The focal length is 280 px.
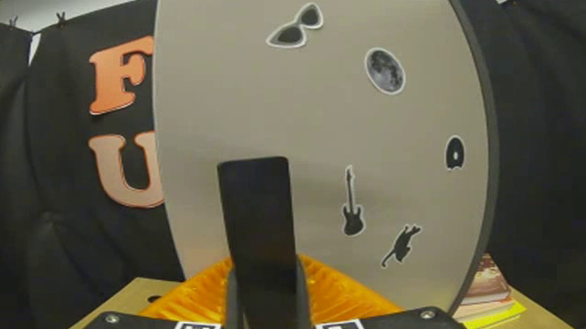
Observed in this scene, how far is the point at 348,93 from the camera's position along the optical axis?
15.7cm

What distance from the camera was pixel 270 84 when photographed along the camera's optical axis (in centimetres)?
14.0

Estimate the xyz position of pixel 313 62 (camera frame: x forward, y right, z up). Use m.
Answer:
(0.148, 0.013, 0.066)

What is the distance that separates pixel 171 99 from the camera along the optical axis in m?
0.122

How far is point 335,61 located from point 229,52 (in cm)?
6.2

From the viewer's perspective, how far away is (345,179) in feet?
0.532

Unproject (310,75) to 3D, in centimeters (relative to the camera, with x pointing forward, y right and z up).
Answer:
(14.8, 1.1, 5.7)

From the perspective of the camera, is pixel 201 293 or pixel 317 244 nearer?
pixel 201 293

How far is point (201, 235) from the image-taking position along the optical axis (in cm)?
13.3

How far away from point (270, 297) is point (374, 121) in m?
0.131

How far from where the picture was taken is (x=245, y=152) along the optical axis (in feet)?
0.453

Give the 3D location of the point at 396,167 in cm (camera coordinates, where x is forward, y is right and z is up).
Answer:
(17.4, 6.9, -0.2)

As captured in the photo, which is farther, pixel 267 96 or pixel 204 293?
pixel 267 96

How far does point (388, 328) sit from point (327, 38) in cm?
16.5

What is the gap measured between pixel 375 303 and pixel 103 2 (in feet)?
4.080

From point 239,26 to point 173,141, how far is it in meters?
0.079

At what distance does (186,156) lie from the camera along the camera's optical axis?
12.7cm

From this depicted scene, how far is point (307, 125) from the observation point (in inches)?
5.90

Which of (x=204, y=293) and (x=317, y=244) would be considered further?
(x=317, y=244)

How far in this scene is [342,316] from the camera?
0.276 feet
